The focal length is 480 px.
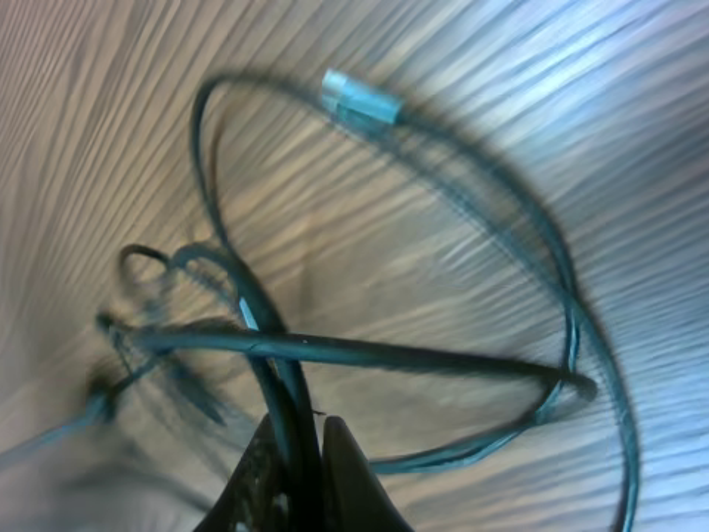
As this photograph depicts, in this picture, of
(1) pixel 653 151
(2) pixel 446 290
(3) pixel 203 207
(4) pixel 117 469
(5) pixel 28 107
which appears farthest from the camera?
(4) pixel 117 469

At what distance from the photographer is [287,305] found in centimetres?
24.2

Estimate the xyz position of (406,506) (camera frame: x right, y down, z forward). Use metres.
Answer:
(0.027, 0.124, 0.249)

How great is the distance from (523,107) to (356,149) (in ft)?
0.210

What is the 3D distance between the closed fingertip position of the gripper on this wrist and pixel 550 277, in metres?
0.116

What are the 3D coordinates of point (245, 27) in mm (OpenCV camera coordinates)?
(-46, -101, 199)

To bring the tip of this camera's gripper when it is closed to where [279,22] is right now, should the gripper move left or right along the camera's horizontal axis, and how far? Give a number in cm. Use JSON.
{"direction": "left", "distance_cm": 2.3}

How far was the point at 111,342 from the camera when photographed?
33.7cm

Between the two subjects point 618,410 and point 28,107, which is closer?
point 618,410

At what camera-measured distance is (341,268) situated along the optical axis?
21.8 cm

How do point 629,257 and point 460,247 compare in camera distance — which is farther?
point 460,247

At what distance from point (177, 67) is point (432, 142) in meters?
0.131

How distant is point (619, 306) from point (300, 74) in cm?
14.7

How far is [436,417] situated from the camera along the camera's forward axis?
221 mm

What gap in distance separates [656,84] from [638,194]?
0.105 ft

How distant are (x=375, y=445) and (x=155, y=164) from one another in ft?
0.618

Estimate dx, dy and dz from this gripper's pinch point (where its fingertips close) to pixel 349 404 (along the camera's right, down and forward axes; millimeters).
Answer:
(4, 36, 150)

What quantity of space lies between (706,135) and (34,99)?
339mm

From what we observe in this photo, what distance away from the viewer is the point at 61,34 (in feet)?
0.835

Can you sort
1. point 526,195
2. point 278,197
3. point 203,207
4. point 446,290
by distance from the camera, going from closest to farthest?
point 526,195
point 446,290
point 278,197
point 203,207

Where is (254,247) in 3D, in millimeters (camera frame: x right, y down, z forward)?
(-50, -9, 239)

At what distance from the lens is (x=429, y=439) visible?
0.227 metres

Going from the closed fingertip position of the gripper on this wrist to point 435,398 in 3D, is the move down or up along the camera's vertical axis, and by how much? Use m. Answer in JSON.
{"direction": "down", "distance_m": 0.025}

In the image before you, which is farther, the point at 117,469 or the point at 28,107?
the point at 117,469

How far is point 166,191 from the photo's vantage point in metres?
0.256

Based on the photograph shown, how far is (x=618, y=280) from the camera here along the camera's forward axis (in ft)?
0.545

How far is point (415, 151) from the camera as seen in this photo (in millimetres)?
183
